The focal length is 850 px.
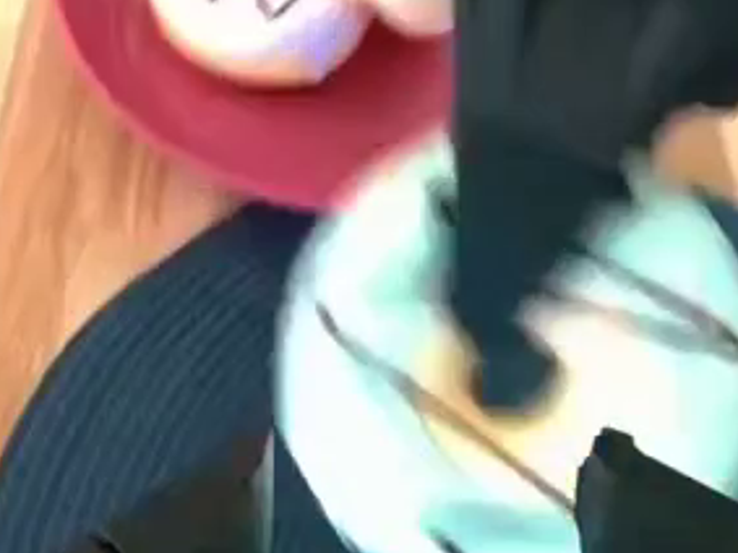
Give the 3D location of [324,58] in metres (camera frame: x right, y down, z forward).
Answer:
(-0.017, -0.082, 0.324)

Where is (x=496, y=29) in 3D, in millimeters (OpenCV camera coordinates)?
(21, -40, 139)

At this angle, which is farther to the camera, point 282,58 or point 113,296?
point 282,58

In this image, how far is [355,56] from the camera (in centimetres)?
35.6

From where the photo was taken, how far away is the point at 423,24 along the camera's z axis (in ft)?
1.052

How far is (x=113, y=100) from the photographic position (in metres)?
0.292

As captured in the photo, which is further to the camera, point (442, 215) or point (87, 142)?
point (87, 142)

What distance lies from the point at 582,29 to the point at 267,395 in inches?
6.98

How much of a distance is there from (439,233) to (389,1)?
0.592 feet

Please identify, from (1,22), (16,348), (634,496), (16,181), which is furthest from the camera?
(1,22)

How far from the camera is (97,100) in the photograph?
1.064 ft

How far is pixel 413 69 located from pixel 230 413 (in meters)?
0.165

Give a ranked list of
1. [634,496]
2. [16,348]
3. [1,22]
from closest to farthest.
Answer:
[634,496]
[16,348]
[1,22]

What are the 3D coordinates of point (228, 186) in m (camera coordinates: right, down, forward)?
(-0.053, -0.033, 0.318)

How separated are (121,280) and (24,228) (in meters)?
0.038

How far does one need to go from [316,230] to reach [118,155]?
0.078 metres

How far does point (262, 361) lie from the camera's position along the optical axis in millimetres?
285

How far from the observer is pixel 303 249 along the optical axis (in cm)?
31.0

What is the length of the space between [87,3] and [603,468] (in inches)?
11.42

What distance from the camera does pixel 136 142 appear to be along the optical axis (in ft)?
1.046

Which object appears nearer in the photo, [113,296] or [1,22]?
[113,296]

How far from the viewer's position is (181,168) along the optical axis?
12.51 inches

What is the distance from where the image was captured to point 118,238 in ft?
0.975
